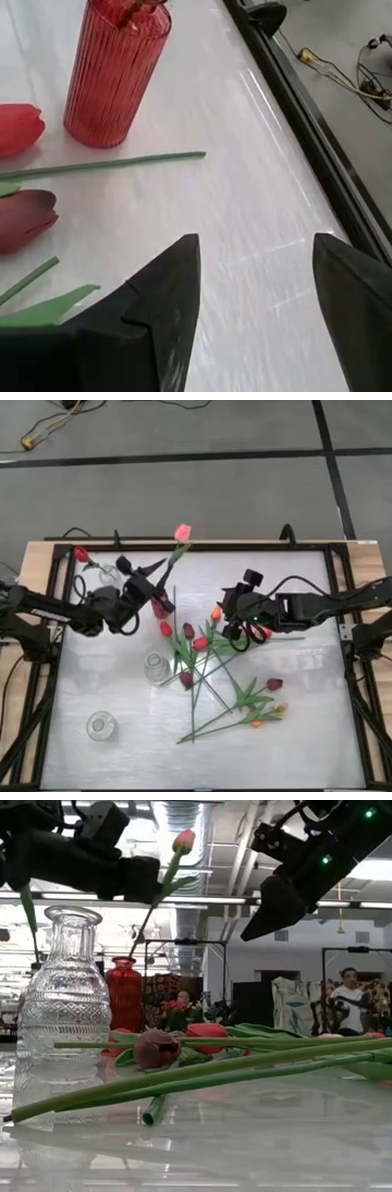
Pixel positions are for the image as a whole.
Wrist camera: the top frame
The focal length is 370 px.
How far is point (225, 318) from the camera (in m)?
0.276
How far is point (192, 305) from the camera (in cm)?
9.0
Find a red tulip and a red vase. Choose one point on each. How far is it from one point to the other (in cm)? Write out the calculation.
Red tulip: pixel (6, 129), depth ≈ 24.4 cm
Red vase: pixel (114, 65), depth ≈ 23.2 cm
Offset in the image plane ≈ 8.5 cm
Depth offset = 24.4 - 23.2 = 1.2 cm
Straight-line distance = sqrt(offset in the image plane^2 + depth offset^2) = sqrt(8.5^2 + 1.2^2) = 8.6 cm
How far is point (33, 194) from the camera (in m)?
0.232
